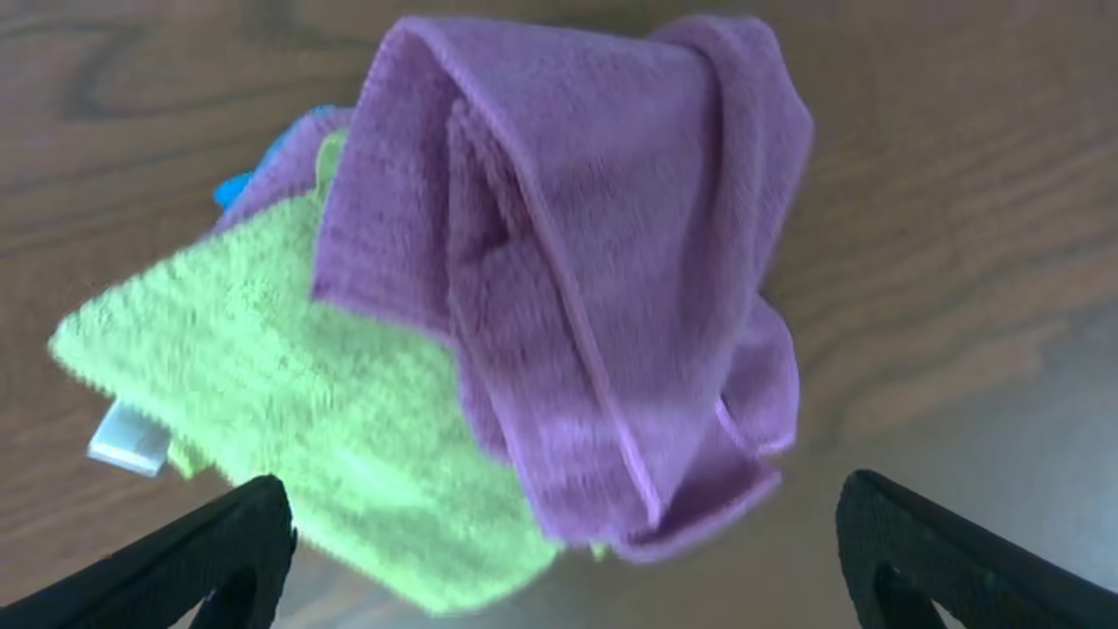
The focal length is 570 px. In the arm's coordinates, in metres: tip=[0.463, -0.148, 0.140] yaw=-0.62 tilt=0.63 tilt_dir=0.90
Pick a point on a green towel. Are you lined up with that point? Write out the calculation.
Green towel: at (299, 420)
Spot straight below the gripper: (544, 480)
Offset right in the picture ~ -0.076 m
Offset up in the picture ~ 0.017 m
Picture right, in the arm's axes = (cos(yaw), sin(yaw)) = (cos(-0.62), sin(-0.62)) = (0.814, -0.581)
Picture up, in the arm's axes = (-sin(yaw), cos(yaw)) = (0.581, 0.814)
Move = offset right * picture right + offset up * picture up = -0.076 * (0.814, -0.581) + 0.017 * (0.581, 0.814) = (-0.052, 0.058) m
Target = tip + move = (0.463, -0.148) + (-0.052, 0.058) = (0.411, -0.090) m
Length of the move = sqrt((-0.052)**2 + 0.058**2) = 0.078 m
Lined up (within 0.02 m)? 0.078 >= 0.02, so no
